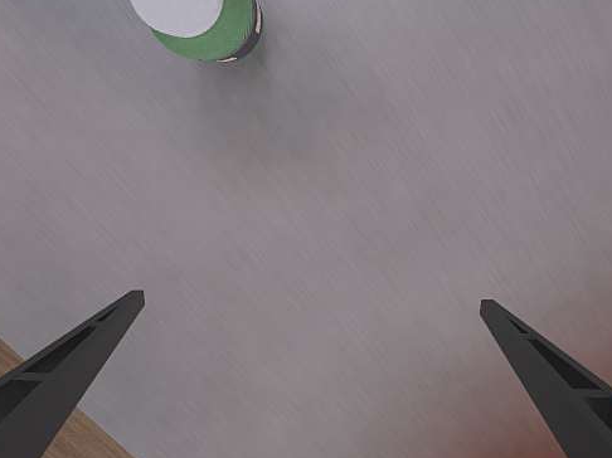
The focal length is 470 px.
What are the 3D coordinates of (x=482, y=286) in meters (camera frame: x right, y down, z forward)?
(0.130, 0.042, 0.348)

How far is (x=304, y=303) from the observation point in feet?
1.143

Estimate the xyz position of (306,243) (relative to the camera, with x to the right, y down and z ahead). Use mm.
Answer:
(0, 10, 333)

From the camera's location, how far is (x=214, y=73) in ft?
0.967

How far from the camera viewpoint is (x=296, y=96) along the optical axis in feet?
0.985

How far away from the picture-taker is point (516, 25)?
29.0cm

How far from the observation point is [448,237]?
0.334 metres

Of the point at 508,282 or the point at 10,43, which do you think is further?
the point at 508,282

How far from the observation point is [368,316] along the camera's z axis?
0.353m

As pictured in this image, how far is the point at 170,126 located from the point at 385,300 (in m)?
0.194

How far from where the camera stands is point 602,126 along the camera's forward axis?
1.022ft

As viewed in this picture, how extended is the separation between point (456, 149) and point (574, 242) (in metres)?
0.115

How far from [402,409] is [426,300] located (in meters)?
0.100

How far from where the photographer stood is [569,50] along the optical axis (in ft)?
0.970

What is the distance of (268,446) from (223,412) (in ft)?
0.164

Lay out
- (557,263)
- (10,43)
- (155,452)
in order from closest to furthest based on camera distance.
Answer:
(10,43) < (557,263) < (155,452)

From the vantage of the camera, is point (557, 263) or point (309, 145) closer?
point (309, 145)
